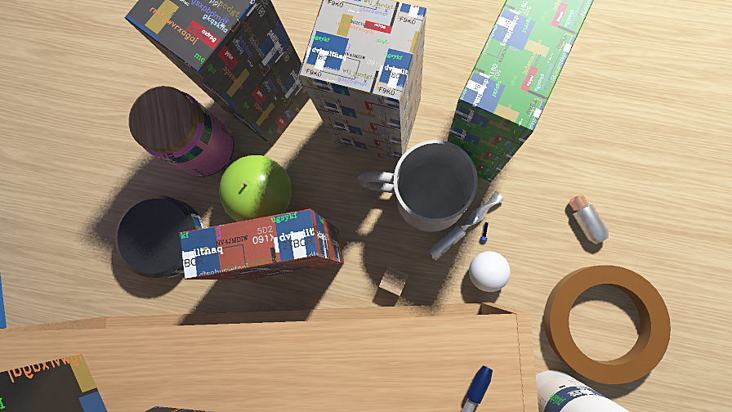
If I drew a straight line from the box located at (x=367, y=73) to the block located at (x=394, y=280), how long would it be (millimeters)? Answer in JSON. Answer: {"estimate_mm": 230}
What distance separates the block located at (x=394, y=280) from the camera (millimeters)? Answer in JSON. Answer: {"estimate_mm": 530}
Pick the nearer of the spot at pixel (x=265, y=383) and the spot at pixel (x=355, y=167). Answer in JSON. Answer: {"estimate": "spot at pixel (x=265, y=383)"}
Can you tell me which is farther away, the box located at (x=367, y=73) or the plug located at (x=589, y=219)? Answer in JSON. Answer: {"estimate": "plug"}
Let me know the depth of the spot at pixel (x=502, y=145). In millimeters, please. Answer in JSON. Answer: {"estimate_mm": 426}
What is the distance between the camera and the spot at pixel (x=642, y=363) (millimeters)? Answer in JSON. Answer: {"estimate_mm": 500}
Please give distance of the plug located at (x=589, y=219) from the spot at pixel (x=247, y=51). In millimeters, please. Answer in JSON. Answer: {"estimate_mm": 357}
